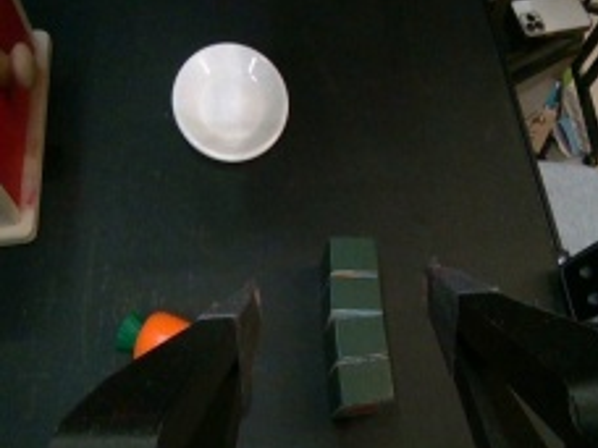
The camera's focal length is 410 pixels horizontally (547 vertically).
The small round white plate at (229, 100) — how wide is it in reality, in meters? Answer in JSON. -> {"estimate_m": 0.095}
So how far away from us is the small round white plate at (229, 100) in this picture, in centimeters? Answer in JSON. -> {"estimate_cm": 36.1}
